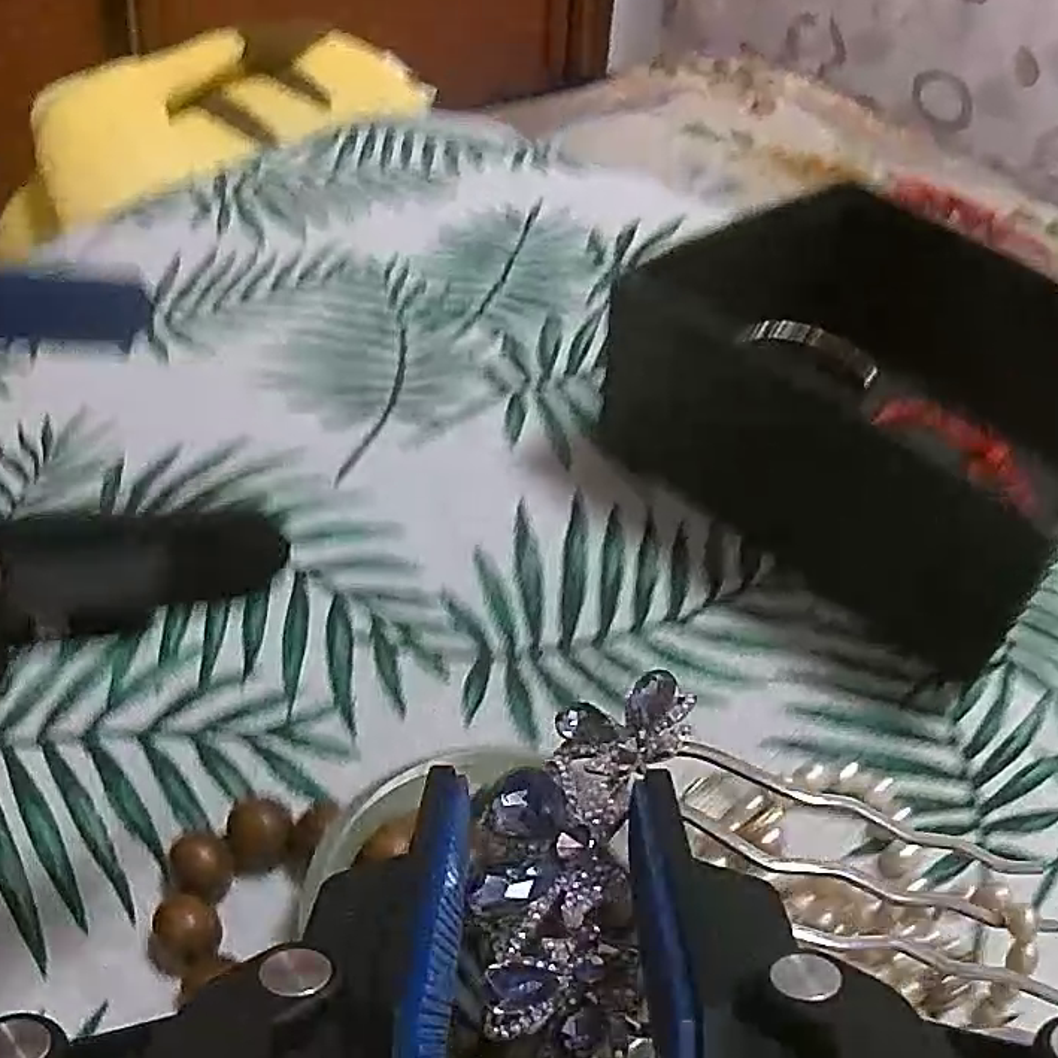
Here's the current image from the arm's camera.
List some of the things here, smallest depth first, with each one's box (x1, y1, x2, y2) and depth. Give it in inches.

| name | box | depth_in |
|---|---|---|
| red bracelet | [868, 394, 1037, 516] | 10.4 |
| silver bracelet | [736, 318, 880, 392] | 11.3 |

